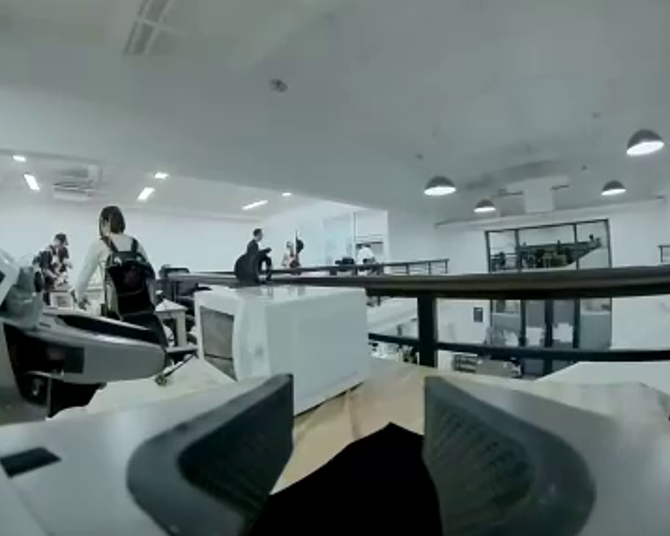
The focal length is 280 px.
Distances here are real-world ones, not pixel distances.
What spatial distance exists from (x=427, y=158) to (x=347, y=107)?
2024 mm

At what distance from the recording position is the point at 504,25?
77.80 inches

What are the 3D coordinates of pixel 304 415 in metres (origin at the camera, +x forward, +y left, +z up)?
(0.582, 0.068, -0.315)

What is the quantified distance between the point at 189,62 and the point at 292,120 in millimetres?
1458

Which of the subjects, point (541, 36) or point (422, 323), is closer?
point (422, 323)

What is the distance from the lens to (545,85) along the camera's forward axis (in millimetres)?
2646

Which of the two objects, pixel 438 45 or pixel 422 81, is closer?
pixel 438 45

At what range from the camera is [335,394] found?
2.116 feet

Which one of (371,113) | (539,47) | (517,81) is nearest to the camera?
(539,47)

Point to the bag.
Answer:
(347, 527)

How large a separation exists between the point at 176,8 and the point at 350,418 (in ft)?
11.173

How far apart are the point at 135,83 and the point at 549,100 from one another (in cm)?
515.4

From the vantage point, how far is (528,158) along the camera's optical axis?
447.8 centimetres

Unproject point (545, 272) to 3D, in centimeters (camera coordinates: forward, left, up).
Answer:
(67.9, -59.0, -2.5)

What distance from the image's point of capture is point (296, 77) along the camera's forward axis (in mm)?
3015

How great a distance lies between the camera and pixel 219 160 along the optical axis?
10.007ft

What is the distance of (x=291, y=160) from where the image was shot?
142.17 inches

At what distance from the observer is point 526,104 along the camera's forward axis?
10.026 feet
